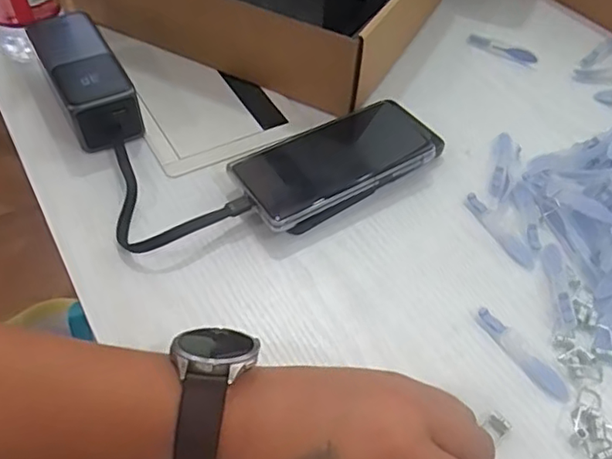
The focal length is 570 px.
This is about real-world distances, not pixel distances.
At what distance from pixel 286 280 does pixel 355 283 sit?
0.050 metres

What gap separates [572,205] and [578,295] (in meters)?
0.081

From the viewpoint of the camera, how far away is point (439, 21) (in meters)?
0.631

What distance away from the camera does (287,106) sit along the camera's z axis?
52.0 centimetres

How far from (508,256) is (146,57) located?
373 mm

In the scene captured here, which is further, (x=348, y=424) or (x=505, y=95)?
(x=505, y=95)

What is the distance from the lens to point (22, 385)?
267 mm

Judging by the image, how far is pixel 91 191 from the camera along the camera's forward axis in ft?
1.464

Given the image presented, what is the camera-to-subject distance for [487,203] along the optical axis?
0.458 m

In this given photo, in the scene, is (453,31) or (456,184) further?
(453,31)

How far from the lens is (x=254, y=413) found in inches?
11.42

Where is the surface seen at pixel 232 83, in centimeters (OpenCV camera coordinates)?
(-6.7, -13.5, 53.2)

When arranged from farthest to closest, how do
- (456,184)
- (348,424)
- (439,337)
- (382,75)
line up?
(382,75)
(456,184)
(439,337)
(348,424)

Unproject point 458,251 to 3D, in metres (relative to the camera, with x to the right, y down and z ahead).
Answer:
(0.115, 0.017, 0.423)

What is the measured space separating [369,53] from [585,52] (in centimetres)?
28.2

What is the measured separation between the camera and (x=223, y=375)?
0.293 m

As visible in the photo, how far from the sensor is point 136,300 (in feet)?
1.266

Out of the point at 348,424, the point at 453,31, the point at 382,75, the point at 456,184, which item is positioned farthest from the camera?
the point at 453,31

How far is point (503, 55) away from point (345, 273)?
1.108ft

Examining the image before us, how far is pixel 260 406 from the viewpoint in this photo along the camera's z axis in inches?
11.53

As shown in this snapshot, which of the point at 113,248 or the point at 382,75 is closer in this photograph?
the point at 113,248

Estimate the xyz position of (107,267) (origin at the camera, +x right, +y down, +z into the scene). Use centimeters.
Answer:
(-13.5, 2.6, 40.1)

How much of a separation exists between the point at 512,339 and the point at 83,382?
264 millimetres
